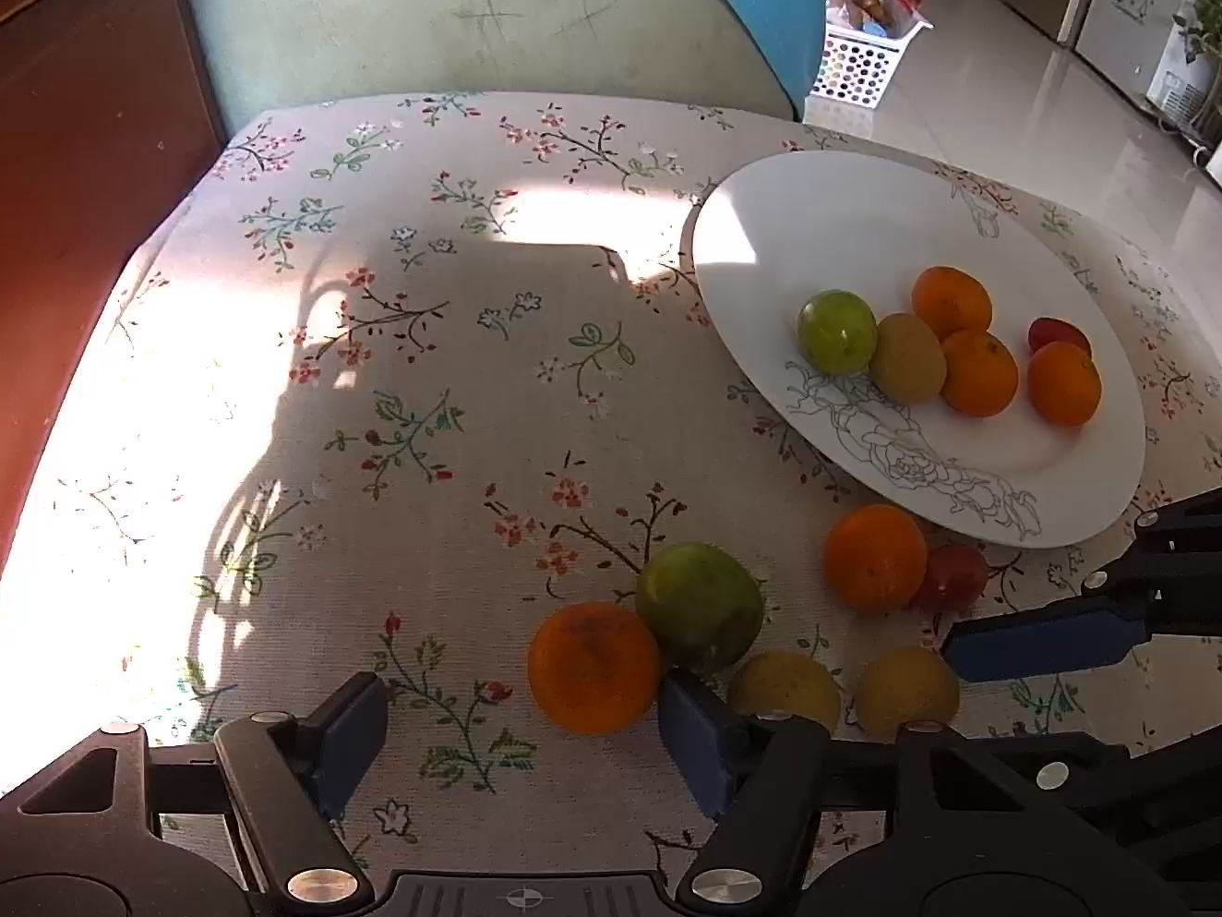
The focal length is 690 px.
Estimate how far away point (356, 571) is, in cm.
18.8
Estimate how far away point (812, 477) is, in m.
0.202
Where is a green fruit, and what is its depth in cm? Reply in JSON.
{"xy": [701, 608], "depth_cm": 15.6}
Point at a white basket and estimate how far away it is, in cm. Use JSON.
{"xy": [856, 70], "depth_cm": 92.5}
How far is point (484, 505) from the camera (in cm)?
19.6
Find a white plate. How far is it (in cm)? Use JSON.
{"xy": [794, 224], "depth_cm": 24.8}
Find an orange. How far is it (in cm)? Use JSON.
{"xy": [594, 657], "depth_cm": 15.1}
